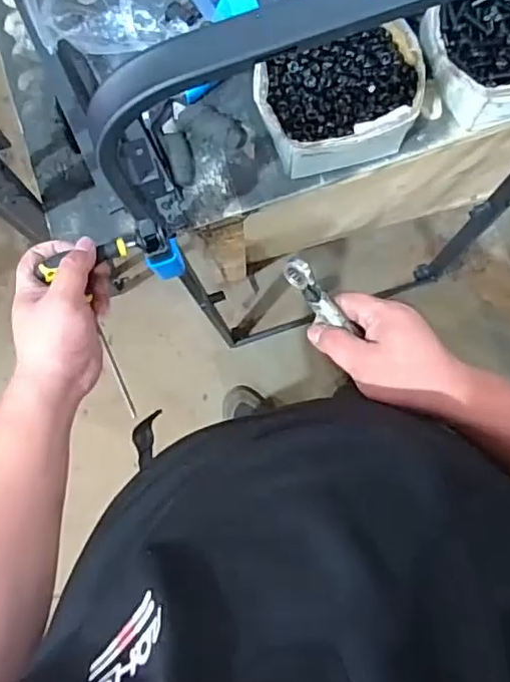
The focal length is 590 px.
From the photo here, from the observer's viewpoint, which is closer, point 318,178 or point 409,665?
point 409,665

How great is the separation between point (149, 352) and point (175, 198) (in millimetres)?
805

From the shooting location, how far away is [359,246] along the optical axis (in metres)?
1.36

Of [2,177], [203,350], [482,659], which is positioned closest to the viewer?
[482,659]

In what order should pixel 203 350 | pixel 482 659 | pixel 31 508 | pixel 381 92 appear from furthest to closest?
1. pixel 203 350
2. pixel 381 92
3. pixel 31 508
4. pixel 482 659

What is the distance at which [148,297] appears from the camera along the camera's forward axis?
1.38m

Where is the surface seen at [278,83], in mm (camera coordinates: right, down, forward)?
(24, -268, 580)

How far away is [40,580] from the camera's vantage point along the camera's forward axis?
423 mm

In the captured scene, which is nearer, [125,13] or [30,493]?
[30,493]

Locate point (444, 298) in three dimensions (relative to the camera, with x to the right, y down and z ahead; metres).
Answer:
(0.443, -0.109, 1.413)

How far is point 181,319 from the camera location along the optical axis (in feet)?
4.54

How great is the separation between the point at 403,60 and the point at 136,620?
1.784ft

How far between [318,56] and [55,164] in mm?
305

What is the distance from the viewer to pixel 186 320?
1.38m

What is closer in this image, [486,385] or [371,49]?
[486,385]

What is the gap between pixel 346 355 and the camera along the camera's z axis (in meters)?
0.48

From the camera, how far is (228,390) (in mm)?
1385

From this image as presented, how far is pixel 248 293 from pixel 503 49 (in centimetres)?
86.2

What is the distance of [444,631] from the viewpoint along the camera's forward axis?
0.824ft

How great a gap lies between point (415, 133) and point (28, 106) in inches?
17.41

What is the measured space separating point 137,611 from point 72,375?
21.2cm

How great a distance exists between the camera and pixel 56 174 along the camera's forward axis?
61.1cm

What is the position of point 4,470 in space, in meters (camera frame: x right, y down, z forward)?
(-0.176, 0.088, 0.421)
